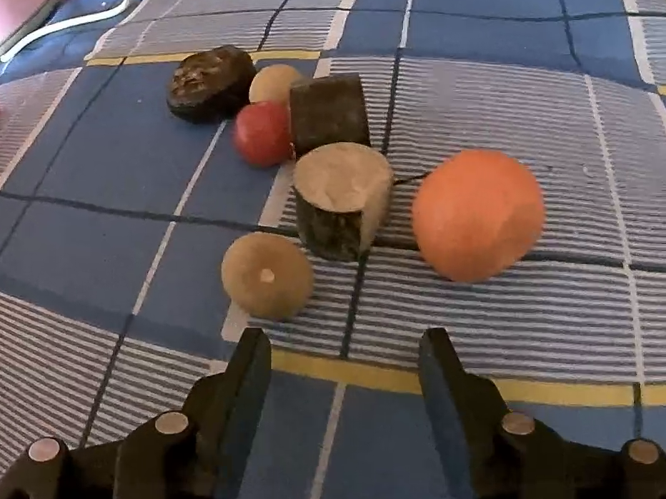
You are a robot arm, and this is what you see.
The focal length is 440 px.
> Edge to edge, how wide is the brown potato-like fruit at <267, 273>?
(A) 0.044 m (B) 0.027 m
B
> Which one's nearer, the brown potato-like fruit at <267, 273> or the small red fruit at <264, 144>?
(A) the brown potato-like fruit (B) the small red fruit
A
> How far do you reckon the brown potato-like fruit at <267, 273> is from the small red fruit at <264, 144>?
(A) 0.039 m (B) 0.025 m (C) 0.060 m
C
